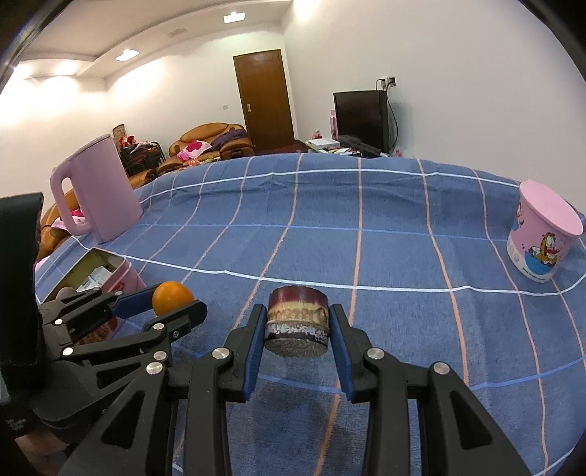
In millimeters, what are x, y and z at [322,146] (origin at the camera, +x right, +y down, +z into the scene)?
(250, -952, 1873)

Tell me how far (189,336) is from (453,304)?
0.225 metres

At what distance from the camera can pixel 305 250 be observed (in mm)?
241

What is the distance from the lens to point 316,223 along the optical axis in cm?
27.8

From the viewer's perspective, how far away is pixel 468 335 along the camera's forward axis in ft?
0.406

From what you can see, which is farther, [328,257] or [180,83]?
[180,83]

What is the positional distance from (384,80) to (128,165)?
4.018m

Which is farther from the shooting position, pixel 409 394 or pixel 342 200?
pixel 342 200

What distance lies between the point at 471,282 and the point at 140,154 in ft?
14.130

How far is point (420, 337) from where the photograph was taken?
0.138 m

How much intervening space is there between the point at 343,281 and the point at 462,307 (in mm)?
111

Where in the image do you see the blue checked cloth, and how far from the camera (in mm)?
[366,227], 258 mm

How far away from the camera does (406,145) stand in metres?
1.263

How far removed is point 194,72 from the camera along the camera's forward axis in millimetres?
2795

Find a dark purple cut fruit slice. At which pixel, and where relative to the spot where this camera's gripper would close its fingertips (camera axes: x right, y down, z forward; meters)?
[297,320], offset (0.000, -0.004, -0.028)

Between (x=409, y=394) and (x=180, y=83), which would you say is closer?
(x=409, y=394)

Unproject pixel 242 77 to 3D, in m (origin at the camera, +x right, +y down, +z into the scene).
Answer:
(-0.971, -3.203, 3.119)

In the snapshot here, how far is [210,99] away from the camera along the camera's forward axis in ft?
10.501

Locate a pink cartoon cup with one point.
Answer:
(542, 238)

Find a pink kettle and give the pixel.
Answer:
(99, 190)

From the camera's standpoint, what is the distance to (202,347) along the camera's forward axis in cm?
15.9
